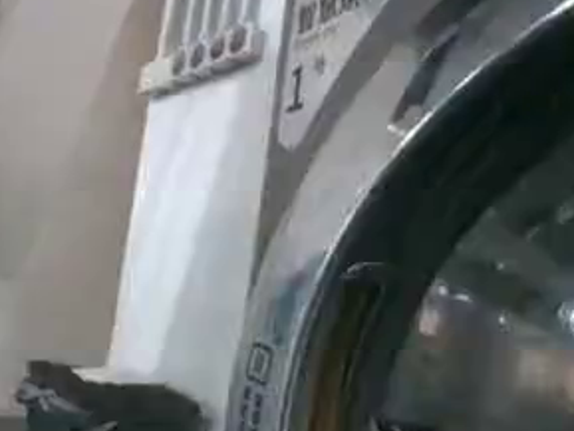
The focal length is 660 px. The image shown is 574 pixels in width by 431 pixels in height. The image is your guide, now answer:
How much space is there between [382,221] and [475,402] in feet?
0.337

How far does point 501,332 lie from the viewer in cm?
32.8

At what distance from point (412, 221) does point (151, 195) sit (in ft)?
4.416

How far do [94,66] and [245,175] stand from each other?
1.285 ft

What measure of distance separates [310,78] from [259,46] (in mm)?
1111

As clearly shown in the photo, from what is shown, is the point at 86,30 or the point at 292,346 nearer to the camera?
the point at 292,346

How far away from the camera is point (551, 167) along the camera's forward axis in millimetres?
326

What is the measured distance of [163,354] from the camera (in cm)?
144.6

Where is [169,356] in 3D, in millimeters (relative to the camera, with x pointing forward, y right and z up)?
(1430, -262, -314)

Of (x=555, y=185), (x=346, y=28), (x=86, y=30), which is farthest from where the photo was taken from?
(x=86, y=30)

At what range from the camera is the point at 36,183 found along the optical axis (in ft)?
4.298

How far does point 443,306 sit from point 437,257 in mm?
27

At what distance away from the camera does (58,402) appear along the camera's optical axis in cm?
122.8

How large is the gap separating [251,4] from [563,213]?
1385mm

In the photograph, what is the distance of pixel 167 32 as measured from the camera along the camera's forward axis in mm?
1771

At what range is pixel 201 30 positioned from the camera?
1.685m

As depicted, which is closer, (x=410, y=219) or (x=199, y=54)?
(x=410, y=219)

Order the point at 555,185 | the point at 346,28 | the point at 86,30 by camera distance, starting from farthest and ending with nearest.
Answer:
the point at 86,30, the point at 346,28, the point at 555,185

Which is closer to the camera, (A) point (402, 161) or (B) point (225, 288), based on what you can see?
(A) point (402, 161)

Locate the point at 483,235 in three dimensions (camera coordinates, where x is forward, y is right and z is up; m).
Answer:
(0.344, 0.098, -0.011)

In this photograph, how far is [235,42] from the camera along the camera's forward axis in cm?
157.8

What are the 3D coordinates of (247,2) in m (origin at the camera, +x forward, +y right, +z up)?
(1.609, -0.099, 0.497)

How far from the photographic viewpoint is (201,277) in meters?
1.446
